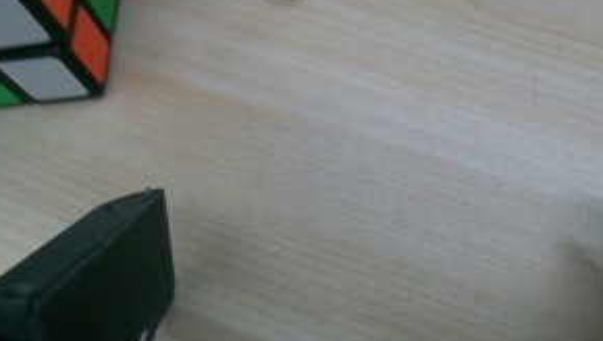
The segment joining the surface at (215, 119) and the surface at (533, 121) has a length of 81 millimetres.
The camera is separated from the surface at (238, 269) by 101 millimetres.
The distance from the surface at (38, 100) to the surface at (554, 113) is 133 millimetres.
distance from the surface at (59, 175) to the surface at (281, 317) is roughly 66 millimetres
